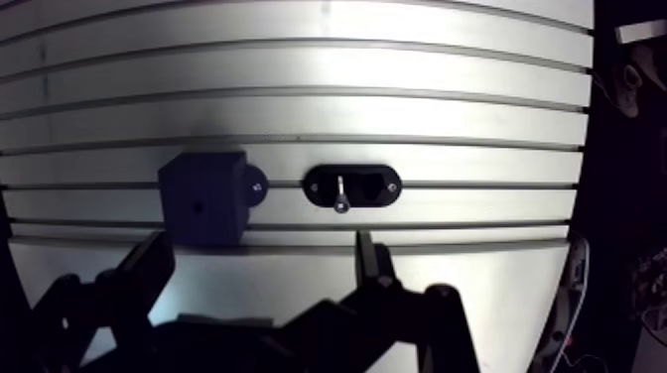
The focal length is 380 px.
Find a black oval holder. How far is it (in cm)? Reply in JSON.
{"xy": [354, 186], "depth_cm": 37.8}
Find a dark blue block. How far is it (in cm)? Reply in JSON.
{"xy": [203, 195], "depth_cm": 33.6}
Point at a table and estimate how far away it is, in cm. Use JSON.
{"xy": [397, 61], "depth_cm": 36.7}
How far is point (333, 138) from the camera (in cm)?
39.8
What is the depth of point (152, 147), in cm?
38.7
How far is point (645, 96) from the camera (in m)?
1.233
